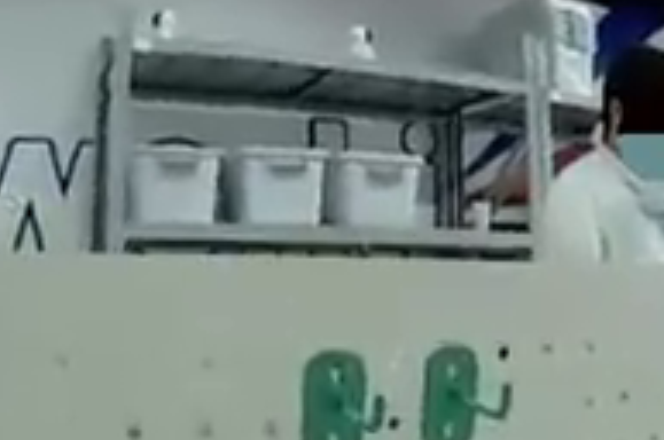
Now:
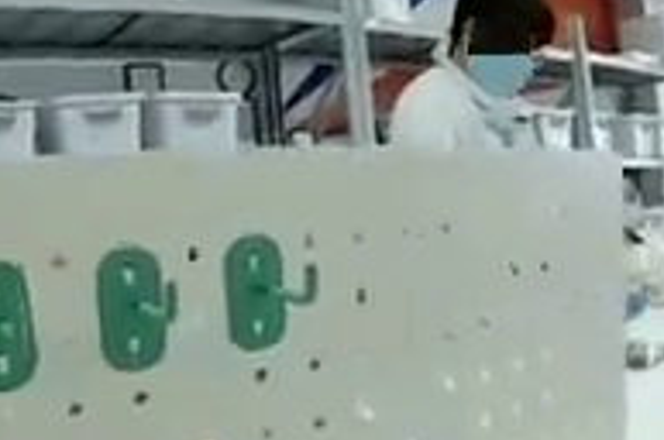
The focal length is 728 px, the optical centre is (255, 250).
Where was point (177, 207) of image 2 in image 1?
[383, 314]
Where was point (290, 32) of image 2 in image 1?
[476, 99]
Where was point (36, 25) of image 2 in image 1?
[224, 73]
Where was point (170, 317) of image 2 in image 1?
[369, 419]
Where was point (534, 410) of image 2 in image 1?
out of view
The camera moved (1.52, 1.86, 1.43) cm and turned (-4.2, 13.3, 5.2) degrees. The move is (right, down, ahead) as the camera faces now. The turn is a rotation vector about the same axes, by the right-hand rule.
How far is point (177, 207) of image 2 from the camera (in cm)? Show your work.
Same point in image 1: (383, 314)
Lens distortion: small
Without the rotation = (383, 314) rotated by (4.2, -13.3, -5.2) degrees = (215, 256)
Disparity in y = 256 - 207 = 49 px
Pixels from centre = 256 - 250 = 6 px
Depth = (focal length * move down - pixels from centre * move ahead) / disparity = (728 * 1.86 - 6 * 1.43) / 49 = (1354.08 - 8.58) / 49 = 1345.5 / 49 = 27.5 cm
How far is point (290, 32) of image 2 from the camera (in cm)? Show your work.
Same point in image 1: (476, 99)
Lens distortion: too large to triangulate
Depth ≈ 279.9 cm
